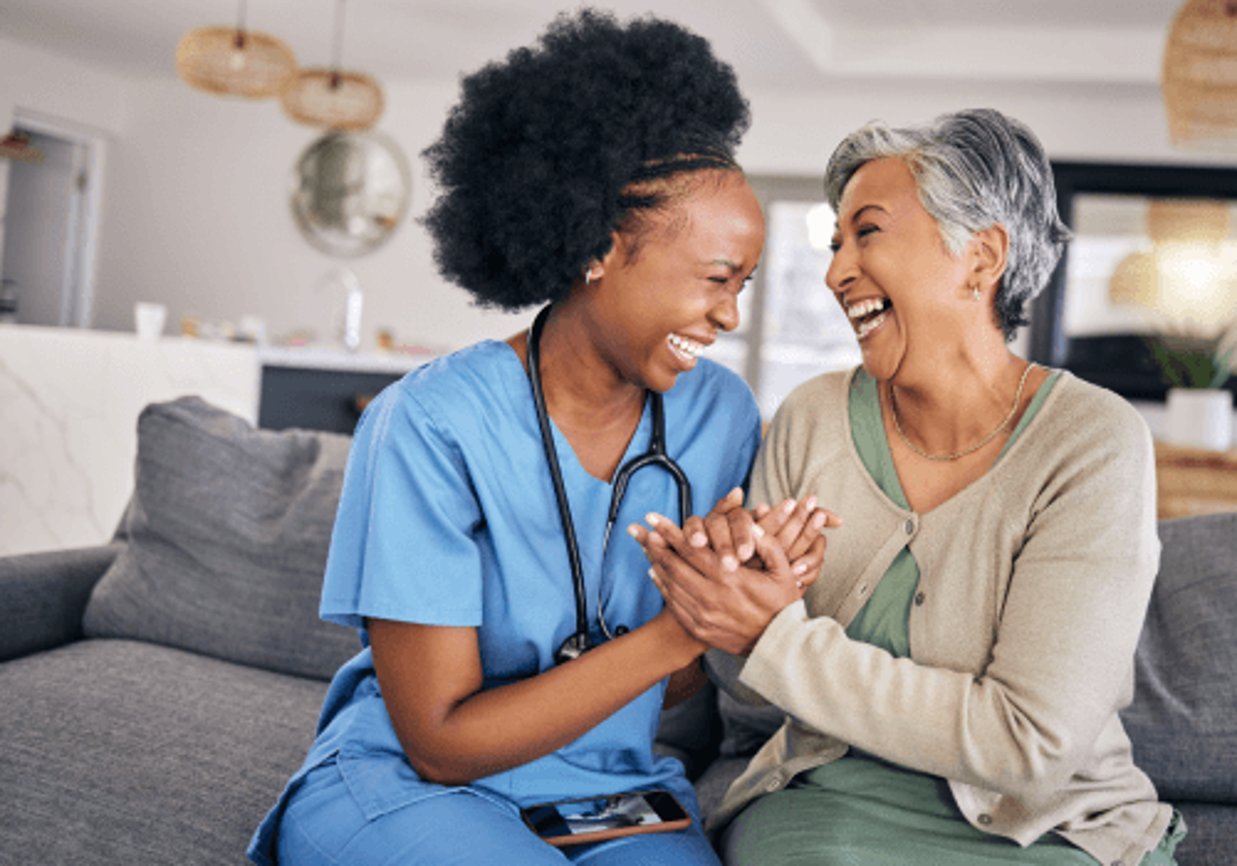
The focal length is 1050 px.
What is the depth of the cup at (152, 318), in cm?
455.1
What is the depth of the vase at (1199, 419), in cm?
422.3
